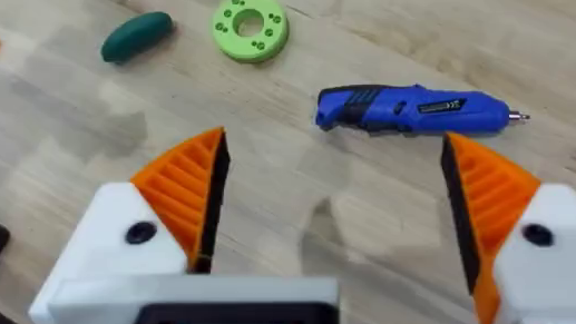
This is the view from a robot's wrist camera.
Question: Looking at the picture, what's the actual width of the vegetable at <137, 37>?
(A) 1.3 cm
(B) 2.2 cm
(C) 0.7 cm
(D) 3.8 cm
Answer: (D)

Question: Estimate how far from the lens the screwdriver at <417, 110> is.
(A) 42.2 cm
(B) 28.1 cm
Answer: (A)

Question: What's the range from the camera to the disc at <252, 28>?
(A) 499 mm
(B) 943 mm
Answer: (A)

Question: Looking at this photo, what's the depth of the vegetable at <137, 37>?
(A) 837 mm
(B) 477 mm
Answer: (B)

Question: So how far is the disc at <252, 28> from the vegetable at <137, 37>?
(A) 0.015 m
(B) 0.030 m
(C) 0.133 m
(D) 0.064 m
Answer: (C)

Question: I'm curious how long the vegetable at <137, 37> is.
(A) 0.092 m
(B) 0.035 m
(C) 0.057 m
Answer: (A)

